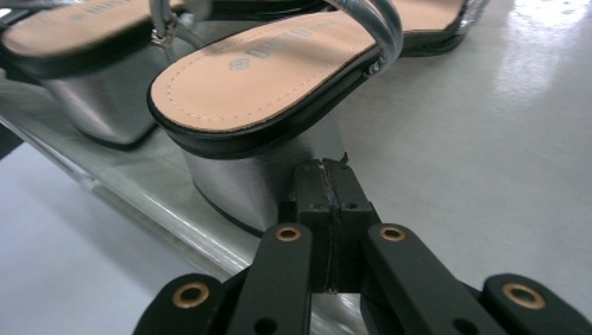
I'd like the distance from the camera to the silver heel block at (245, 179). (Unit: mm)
Approx. 115 mm.
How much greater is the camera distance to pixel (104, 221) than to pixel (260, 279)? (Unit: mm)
Approx. 294 mm.
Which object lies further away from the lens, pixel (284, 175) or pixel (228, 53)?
Pixel (228, 53).
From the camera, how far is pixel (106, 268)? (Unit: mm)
Approx. 315 mm.
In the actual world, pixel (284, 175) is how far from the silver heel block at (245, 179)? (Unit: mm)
Approx. 15 mm.
